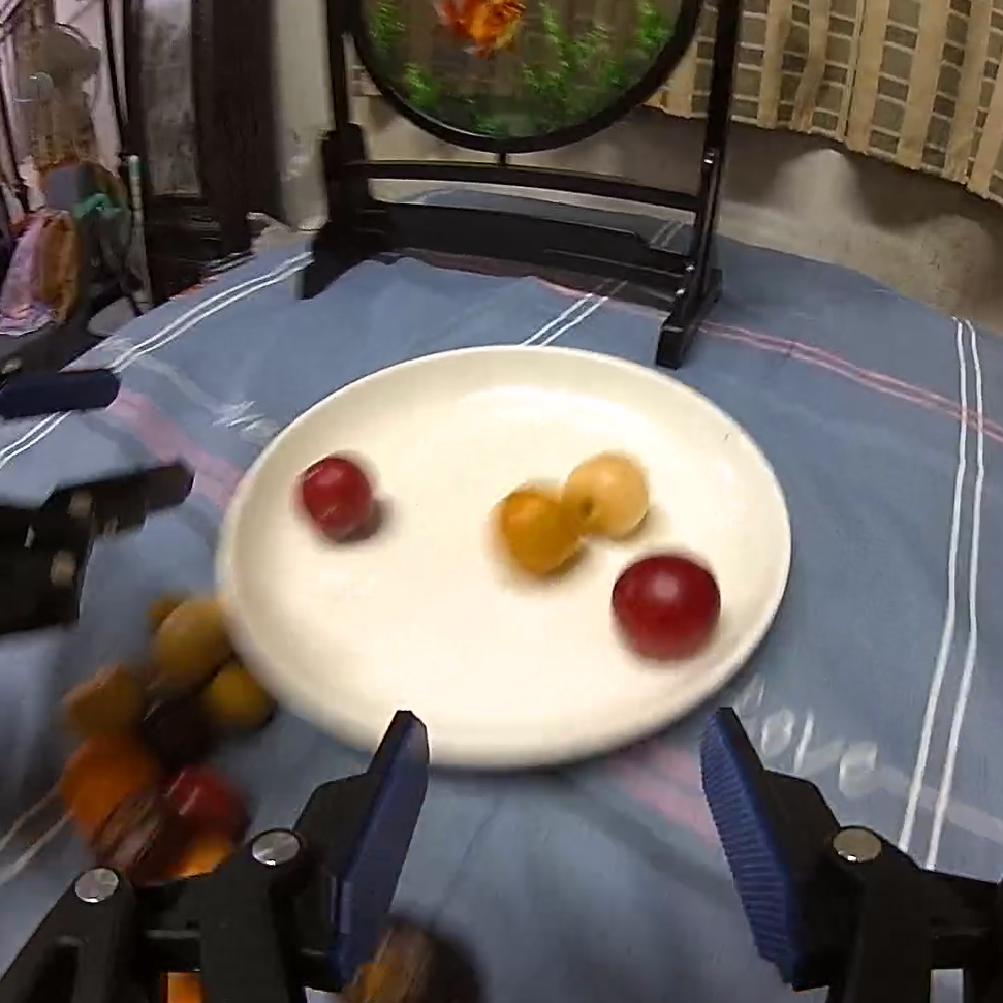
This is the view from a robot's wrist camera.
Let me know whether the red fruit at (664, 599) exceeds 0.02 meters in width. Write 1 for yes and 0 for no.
1
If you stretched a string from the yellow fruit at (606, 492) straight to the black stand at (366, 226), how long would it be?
Close to 44 centimeters.
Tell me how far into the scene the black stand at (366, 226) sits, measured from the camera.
Roughly 53 centimeters from the viewpoint.
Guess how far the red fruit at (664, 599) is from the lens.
Its depth is about 23 centimeters.
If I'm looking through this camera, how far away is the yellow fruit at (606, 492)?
28 centimeters, roughly.
